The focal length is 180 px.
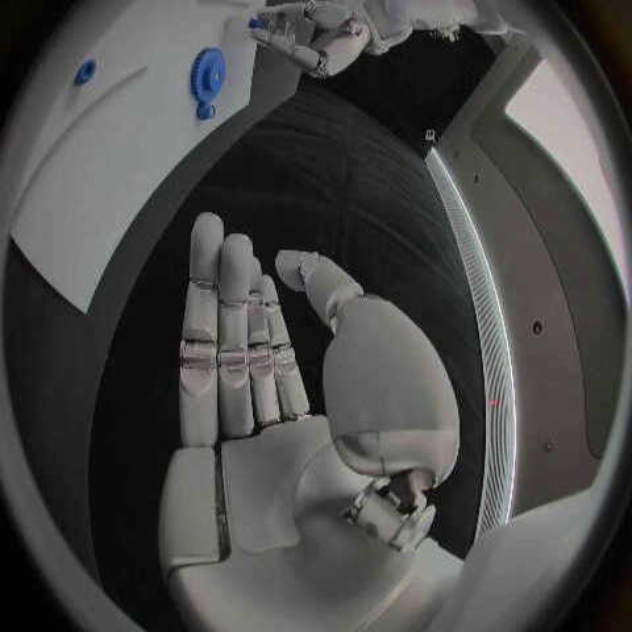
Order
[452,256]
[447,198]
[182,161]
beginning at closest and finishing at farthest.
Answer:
[182,161] < [452,256] < [447,198]

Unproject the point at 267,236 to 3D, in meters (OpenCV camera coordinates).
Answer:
(-0.191, -0.280, 0.742)

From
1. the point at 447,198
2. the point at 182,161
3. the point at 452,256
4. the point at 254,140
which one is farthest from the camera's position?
the point at 447,198

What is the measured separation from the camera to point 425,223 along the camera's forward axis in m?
1.327

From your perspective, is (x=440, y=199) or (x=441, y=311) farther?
(x=440, y=199)

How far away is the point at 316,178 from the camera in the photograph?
38.32 inches

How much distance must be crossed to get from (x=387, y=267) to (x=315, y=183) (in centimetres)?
58.6

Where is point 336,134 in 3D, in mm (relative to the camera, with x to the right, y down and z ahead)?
(234, -1326, 1295)

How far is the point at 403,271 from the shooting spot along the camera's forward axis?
0.972 m

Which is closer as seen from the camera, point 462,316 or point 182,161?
point 182,161

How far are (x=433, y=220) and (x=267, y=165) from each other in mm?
1594

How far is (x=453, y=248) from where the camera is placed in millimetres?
1435

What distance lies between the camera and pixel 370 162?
1.314 metres

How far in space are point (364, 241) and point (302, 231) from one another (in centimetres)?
35.9

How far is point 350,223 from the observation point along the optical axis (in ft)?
3.083

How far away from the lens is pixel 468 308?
3.887 feet

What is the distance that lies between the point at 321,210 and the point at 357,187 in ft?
1.355

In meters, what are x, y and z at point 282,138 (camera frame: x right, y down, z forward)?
(-0.204, -1.008, 1.015)

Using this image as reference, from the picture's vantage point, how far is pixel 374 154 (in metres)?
1.419

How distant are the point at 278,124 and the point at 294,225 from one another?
3.013 feet

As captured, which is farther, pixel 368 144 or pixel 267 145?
pixel 368 144

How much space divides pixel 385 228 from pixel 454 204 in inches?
64.57

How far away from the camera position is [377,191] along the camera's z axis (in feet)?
3.828
